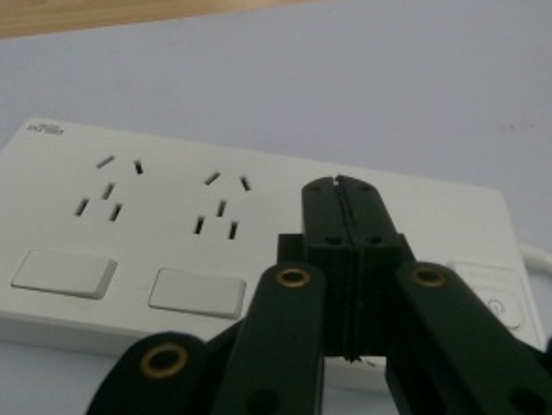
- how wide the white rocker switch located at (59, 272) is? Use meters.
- About 0.013 meters.
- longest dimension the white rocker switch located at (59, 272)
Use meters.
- About 0.029 meters.
